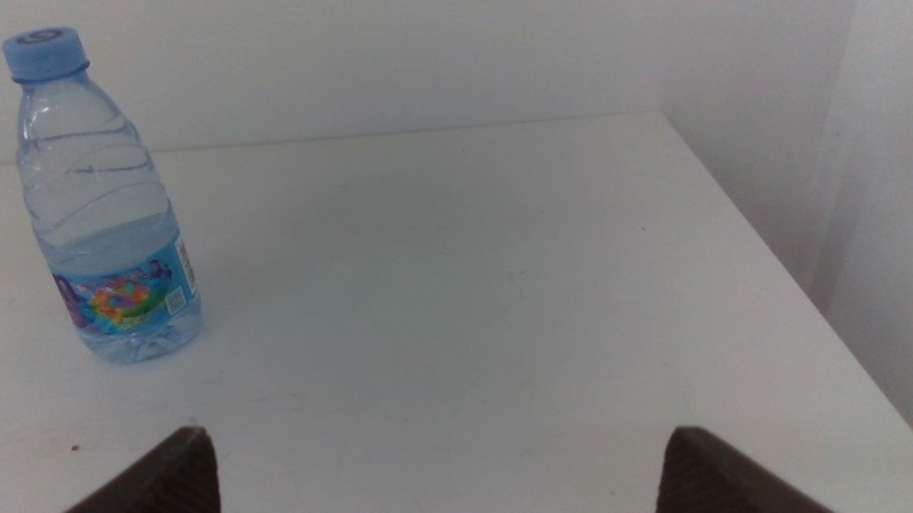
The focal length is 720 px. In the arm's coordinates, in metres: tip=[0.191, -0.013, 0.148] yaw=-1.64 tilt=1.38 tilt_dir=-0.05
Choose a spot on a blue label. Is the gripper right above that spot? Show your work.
Blue label: pixel (122, 302)
Going straight down, the gripper lands: below the picture
Gap right in the picture ~ -0.150 m
Gap up in the picture ~ 0.214 m
Picture right, in the arm's axes = (cos(yaw), sin(yaw)) = (cos(-1.64), sin(-1.64)) = (-0.069, -0.998)
Picture up, in the arm's axes = (-sin(yaw), cos(yaw)) = (0.998, -0.069)
Move = gap right * picture right + gap up * picture up = -0.150 * (-0.069, -0.998) + 0.214 * (0.998, -0.069) = (0.224, 0.135) m
Goal = tip + move = (0.191, -0.013) + (0.224, 0.135) = (0.415, 0.122) m
Distance to move = sqrt(0.224**2 + 0.135**2) = 0.262 m
Lined up (within 0.02 m)? 0.262 >= 0.02, so no
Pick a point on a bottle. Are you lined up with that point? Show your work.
Bottle: pixel (105, 225)
Going straight down, the gripper lands: below the picture
Gap right in the picture ~ -0.148 m
Gap up in the picture ~ 0.217 m
Picture right, in the arm's axes = (cos(yaw), sin(yaw)) = (cos(-1.64), sin(-1.64)) = (-0.069, -0.998)
Picture up, in the arm's axes = (-sin(yaw), cos(yaw)) = (0.998, -0.069)
Move = gap right * picture right + gap up * picture up = -0.148 * (-0.069, -0.998) + 0.217 * (0.998, -0.069) = (0.227, 0.133) m
Goal = tip + move = (0.191, -0.013) + (0.227, 0.133) = (0.418, 0.120) m
Distance to move = sqrt(0.227**2 + 0.133**2) = 0.263 m
Lined up (within 0.02 m)? 0.263 >= 0.02, so no
